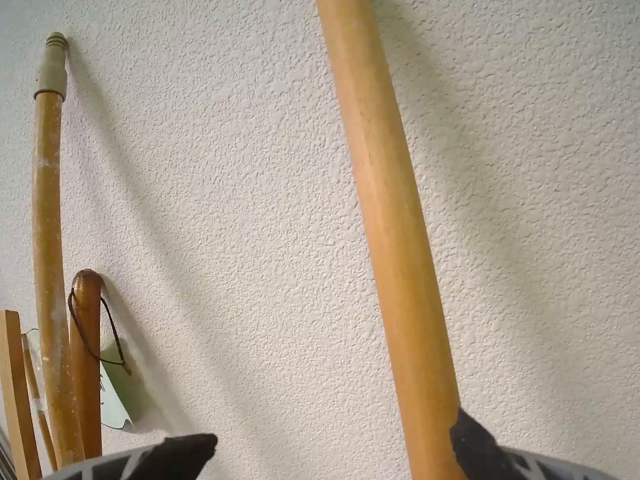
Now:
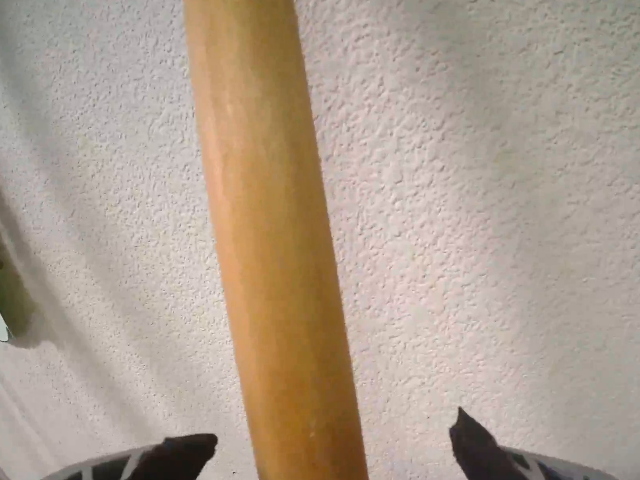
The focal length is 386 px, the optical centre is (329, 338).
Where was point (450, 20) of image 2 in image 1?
[510, 249]
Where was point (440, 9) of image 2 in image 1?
[503, 241]
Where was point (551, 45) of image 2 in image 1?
[577, 264]
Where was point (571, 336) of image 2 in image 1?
[593, 440]
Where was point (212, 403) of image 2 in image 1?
out of view
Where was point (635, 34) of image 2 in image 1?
[637, 252]
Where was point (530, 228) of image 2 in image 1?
[562, 374]
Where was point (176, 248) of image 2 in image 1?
[298, 374]
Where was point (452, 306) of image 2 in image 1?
[509, 421]
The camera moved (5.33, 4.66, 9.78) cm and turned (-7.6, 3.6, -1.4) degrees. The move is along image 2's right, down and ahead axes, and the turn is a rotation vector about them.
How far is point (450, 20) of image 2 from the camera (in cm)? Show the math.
Same point in image 1: (510, 249)
Lens distortion: too large to triangulate
Depth by eye ≈ 14.5 cm
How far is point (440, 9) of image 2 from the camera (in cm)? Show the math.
Same point in image 1: (503, 241)
Lens distortion: too large to triangulate
Depth by eye ≈ 14.4 cm
